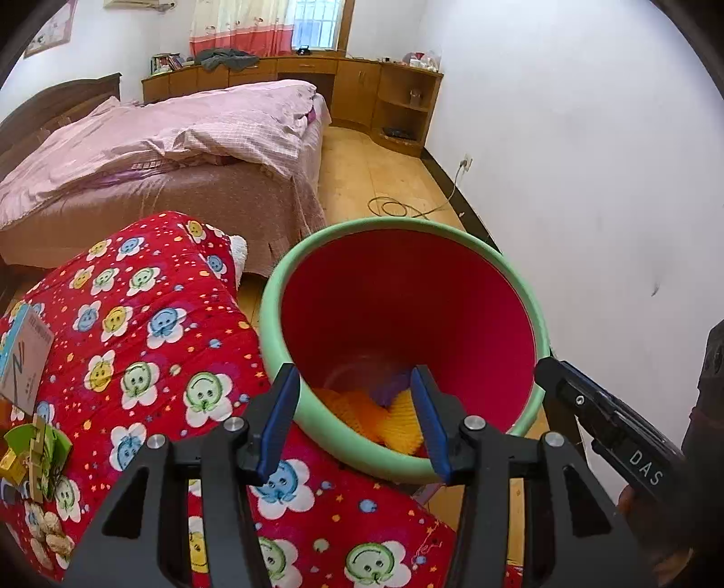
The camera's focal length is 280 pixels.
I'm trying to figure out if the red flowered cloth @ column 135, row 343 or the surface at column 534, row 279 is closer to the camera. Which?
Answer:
The red flowered cloth @ column 135, row 343.
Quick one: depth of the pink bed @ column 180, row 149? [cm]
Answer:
55.3 cm.
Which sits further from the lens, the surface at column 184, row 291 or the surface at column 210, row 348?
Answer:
The surface at column 184, row 291.
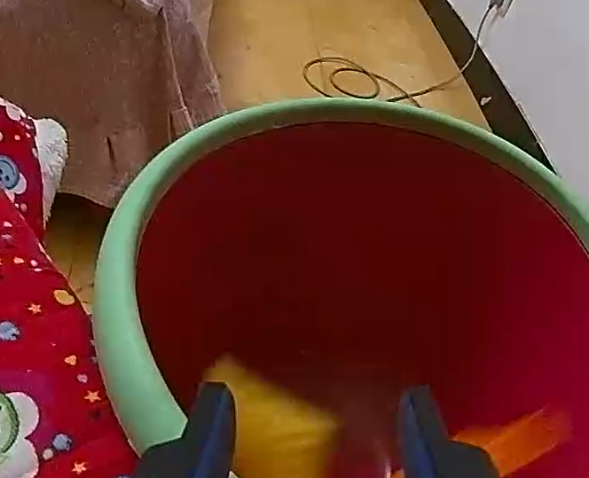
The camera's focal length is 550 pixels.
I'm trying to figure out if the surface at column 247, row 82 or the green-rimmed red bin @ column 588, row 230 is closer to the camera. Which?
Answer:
The green-rimmed red bin @ column 588, row 230.
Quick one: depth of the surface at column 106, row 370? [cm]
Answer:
15.5 cm.
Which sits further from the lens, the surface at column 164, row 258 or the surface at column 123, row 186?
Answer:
The surface at column 123, row 186.
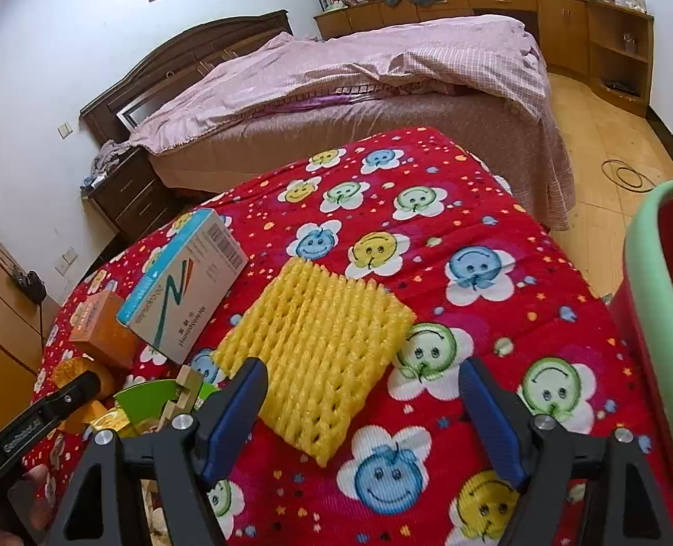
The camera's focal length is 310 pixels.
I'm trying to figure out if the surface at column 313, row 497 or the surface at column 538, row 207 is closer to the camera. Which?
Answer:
The surface at column 313, row 497.
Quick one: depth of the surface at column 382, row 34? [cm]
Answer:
136.6 cm.
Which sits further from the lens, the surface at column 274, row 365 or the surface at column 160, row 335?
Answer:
The surface at column 160, row 335.
